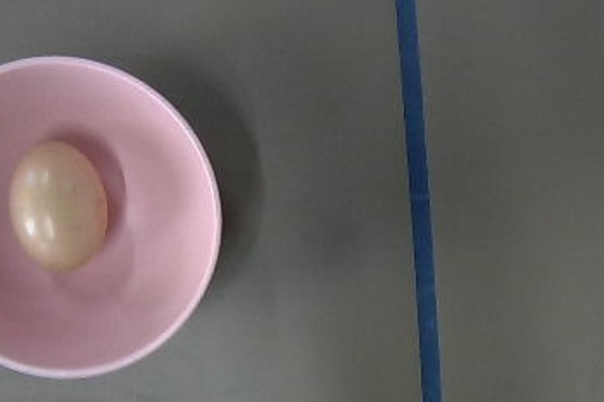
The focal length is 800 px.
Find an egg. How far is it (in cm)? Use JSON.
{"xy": [57, 192], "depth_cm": 36.7}
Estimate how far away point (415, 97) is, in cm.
39.3
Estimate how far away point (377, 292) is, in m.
0.40
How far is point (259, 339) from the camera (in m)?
0.40
